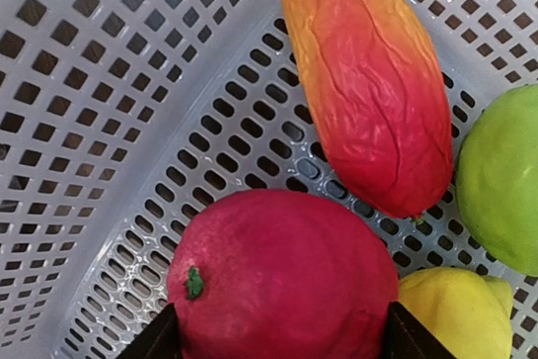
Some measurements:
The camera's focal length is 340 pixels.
To shift a digital zoom from framing the red apple near x=283, y=280 to framing the lemon, which horizontal direction must the view pan in the image, left or right? right
Seen from the wrist camera, should the robot steer its gripper left or right to approach the lemon? right
Suppose the gripper picks items starting from the bottom of the frame and working up. Which of the lemon or the green apple near x=525, y=176 does it pick first? the lemon
